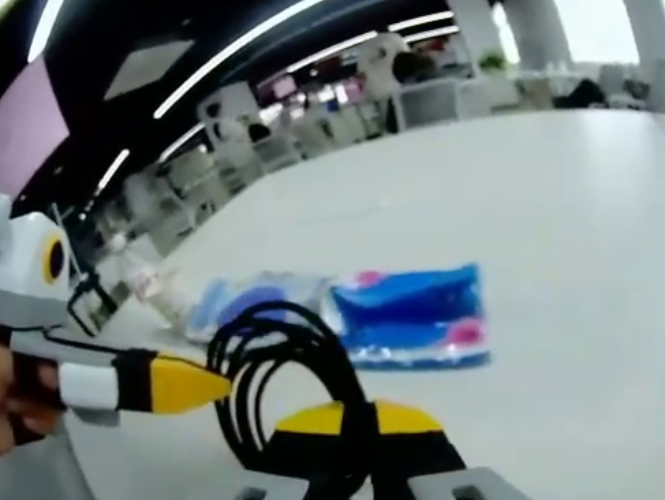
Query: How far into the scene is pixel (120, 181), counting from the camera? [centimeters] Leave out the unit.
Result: 392.8
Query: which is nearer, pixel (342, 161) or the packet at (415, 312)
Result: packet at (415, 312)
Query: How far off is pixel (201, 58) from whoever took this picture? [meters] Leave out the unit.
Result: 3.267
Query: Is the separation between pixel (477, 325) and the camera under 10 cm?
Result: no
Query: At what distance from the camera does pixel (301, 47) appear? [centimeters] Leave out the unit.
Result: 392.5
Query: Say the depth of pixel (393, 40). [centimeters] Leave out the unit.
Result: 176.0
